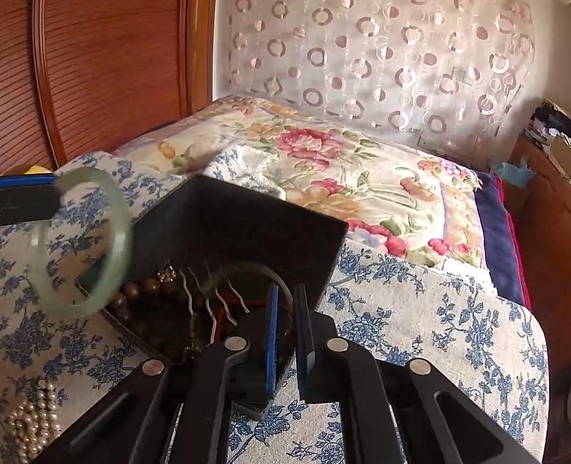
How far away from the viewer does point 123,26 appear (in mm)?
615

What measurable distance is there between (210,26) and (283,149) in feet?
5.204

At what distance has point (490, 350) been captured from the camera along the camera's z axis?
15.7 cm

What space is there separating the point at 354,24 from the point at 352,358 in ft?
6.421

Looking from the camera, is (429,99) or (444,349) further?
(429,99)

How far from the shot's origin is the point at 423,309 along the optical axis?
18.9 cm

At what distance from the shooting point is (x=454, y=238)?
68.6 centimetres

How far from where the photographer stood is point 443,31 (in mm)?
1105

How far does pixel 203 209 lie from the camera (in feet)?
0.681

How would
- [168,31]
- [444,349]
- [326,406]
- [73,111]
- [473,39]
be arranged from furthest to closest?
1. [473,39]
2. [168,31]
3. [73,111]
4. [444,349]
5. [326,406]

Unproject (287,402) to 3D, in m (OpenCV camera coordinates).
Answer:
(0.001, 0.103, 0.136)

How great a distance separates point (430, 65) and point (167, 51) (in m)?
1.581

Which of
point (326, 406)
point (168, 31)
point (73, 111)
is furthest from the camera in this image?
point (168, 31)

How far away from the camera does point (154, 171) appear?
0.297 metres

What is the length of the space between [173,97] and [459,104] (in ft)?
5.793

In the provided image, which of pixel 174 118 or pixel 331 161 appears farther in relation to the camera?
pixel 174 118

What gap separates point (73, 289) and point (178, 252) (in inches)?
4.19

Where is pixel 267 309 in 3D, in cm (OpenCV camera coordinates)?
(-0.7, 3.0, 10.0)

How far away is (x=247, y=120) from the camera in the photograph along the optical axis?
111.5cm

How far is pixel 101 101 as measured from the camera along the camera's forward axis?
0.711 m

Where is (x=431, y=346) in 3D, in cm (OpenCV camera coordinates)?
(10.9, 8.7, 16.4)

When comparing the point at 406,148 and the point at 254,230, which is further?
the point at 406,148

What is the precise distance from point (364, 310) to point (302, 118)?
118.9 centimetres
